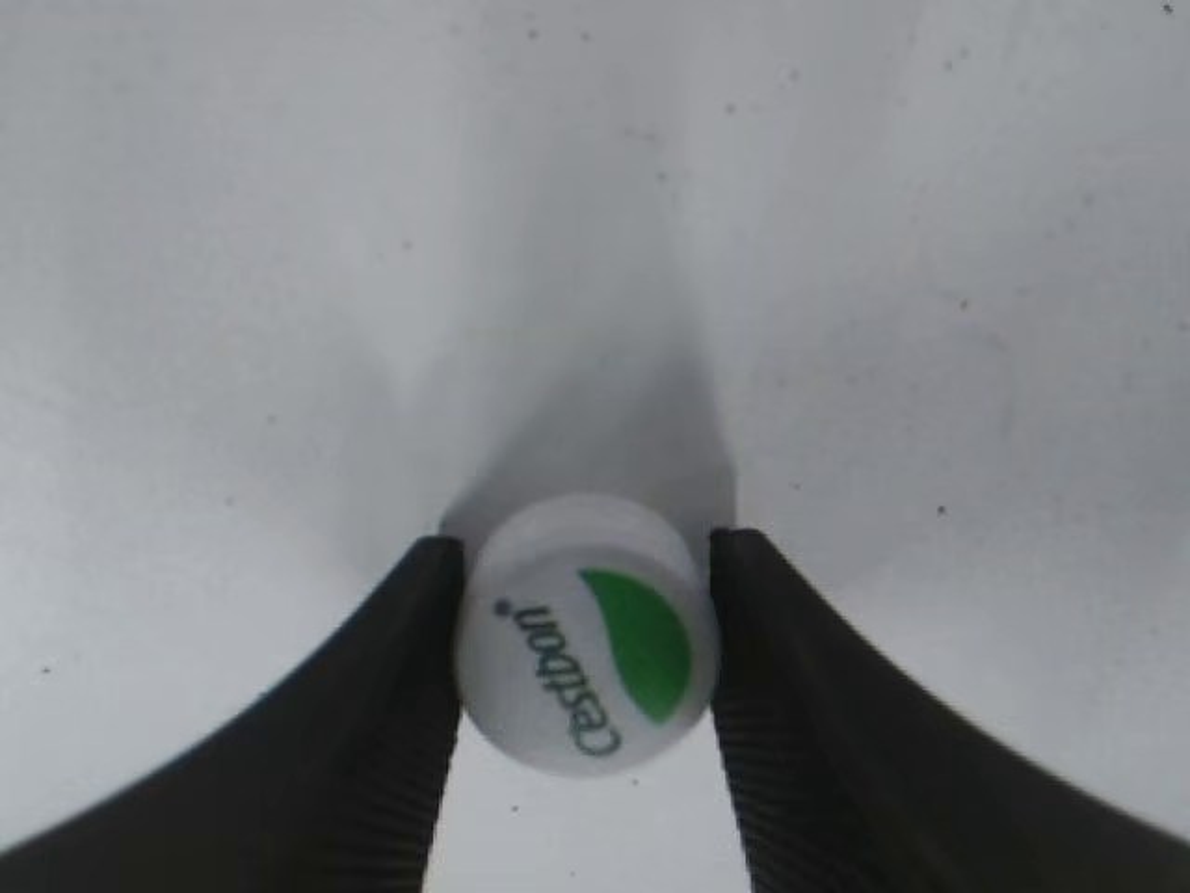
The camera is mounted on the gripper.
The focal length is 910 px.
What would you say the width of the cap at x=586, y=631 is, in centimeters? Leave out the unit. 3.0
